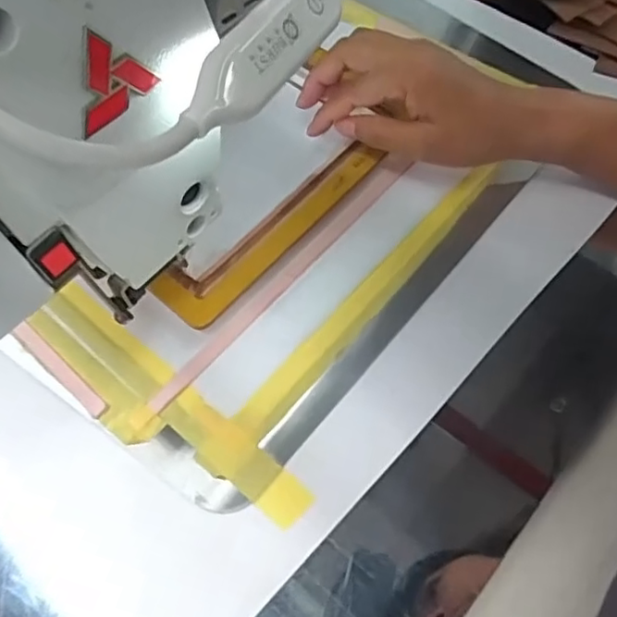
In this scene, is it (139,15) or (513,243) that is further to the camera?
(513,243)

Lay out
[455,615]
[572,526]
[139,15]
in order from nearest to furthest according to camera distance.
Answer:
[139,15] < [572,526] < [455,615]

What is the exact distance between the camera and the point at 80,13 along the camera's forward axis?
0.20m

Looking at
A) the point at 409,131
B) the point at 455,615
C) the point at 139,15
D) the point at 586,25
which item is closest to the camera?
the point at 139,15

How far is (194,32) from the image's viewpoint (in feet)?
0.78

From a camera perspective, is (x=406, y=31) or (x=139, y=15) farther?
(x=406, y=31)

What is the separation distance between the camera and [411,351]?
382 millimetres

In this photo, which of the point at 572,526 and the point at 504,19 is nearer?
the point at 572,526

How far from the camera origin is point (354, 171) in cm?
42.5

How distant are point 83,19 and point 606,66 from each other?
42.1 centimetres

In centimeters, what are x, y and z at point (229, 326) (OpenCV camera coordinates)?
(-4.9, 1.0, 39.5)

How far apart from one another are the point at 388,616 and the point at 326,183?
260mm

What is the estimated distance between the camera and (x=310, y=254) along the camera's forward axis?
41.7 cm

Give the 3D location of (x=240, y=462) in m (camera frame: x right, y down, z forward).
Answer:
(-0.038, 0.085, 0.357)

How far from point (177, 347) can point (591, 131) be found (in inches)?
11.37

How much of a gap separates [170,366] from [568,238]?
0.901 ft

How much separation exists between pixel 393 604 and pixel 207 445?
0.424 feet

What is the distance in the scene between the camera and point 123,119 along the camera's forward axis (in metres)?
0.23

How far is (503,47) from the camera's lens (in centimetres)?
49.4

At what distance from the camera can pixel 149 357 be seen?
39.3cm

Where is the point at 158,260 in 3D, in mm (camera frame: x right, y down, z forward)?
(-77, -26, 322)

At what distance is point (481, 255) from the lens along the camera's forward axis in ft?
1.34

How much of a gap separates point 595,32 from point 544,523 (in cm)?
36.3
